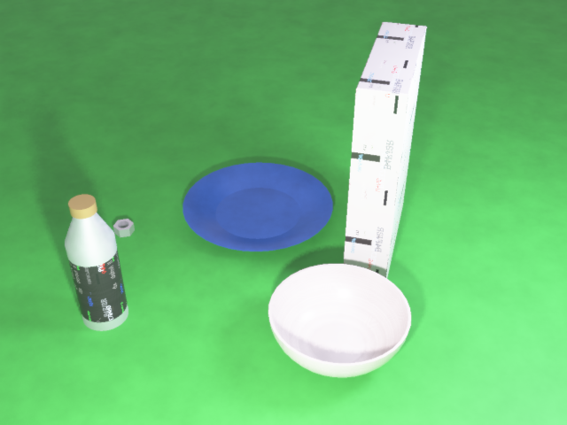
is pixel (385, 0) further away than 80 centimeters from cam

yes

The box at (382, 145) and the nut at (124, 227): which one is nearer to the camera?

I'd say the box.

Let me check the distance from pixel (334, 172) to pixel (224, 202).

Best guess: 20.0 centimeters.

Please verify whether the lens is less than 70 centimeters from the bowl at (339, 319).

no

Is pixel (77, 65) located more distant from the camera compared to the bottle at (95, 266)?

yes

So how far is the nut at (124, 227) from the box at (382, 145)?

That's roughly 42.0 centimeters.

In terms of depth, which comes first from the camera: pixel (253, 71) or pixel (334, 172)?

It's pixel (334, 172).

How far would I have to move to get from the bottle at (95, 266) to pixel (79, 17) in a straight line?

Approximately 108.7 centimeters.

